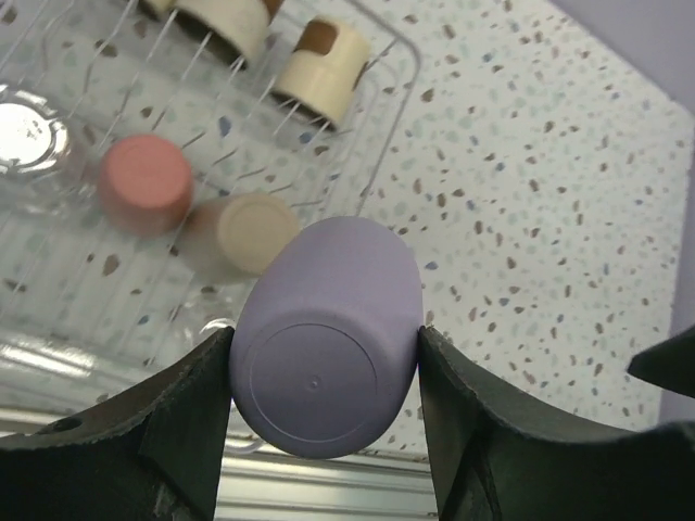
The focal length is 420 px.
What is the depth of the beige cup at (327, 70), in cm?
37.9
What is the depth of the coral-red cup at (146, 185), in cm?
27.7
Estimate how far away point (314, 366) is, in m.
0.117
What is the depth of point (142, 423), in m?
0.078
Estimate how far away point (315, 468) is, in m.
0.470
